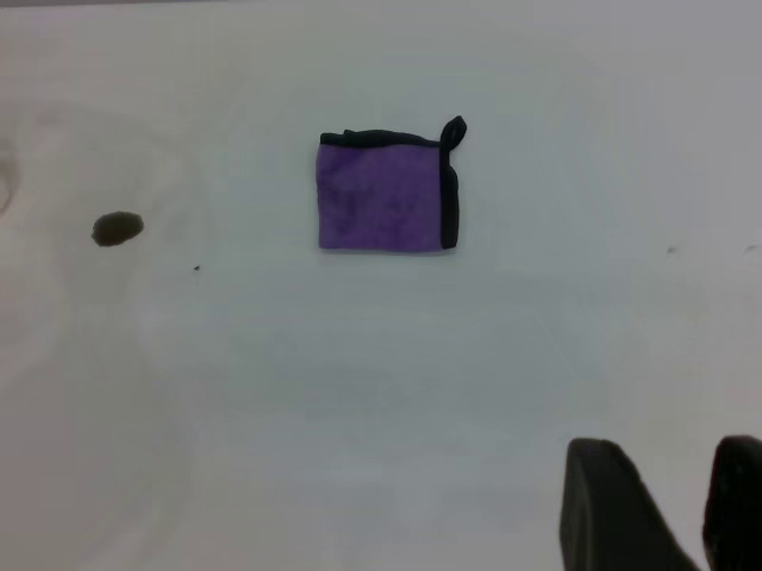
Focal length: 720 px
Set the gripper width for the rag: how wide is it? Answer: Approx. 4.6 in.
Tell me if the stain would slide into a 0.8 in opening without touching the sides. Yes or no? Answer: No.
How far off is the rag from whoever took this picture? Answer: Approx. 23.7 in.
